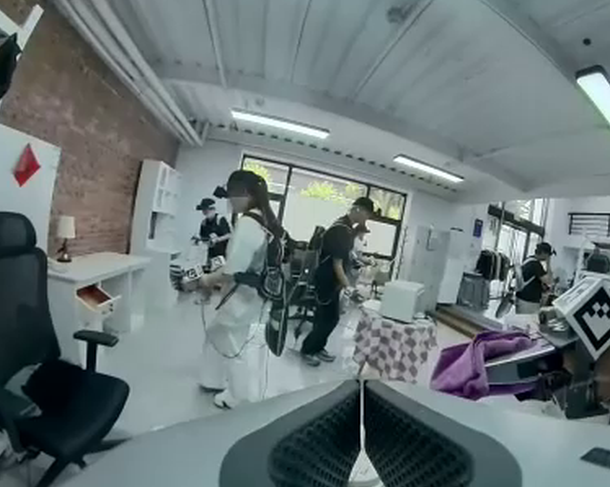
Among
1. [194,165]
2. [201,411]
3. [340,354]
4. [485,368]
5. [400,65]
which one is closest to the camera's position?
[485,368]

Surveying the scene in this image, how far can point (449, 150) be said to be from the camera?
11.077 feet

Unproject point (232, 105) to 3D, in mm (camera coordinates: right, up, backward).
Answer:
(-1267, 2289, -3927)

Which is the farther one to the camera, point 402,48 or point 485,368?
point 402,48

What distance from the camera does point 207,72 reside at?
2.894 meters

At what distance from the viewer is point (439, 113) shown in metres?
2.748

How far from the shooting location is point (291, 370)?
7.777 feet

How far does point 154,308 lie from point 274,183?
11.000 ft

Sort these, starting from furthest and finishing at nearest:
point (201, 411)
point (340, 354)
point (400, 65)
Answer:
point (340, 354) > point (400, 65) > point (201, 411)

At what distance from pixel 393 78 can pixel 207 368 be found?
3.375 metres

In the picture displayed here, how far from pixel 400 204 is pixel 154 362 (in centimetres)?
535.6

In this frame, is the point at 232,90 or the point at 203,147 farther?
the point at 203,147

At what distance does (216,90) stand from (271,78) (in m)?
1.055

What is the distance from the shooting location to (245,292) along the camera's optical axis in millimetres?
1525

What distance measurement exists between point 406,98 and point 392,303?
2515 millimetres

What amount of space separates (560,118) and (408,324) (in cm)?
295.3

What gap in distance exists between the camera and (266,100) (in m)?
3.580

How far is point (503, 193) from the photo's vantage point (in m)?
4.190

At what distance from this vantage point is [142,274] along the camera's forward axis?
292.8cm

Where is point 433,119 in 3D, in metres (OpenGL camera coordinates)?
(1.693, 1.780, -2.954)

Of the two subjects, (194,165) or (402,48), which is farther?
(194,165)

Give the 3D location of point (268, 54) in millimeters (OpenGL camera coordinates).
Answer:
(-492, 2098, -2471)

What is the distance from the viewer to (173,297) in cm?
387.9
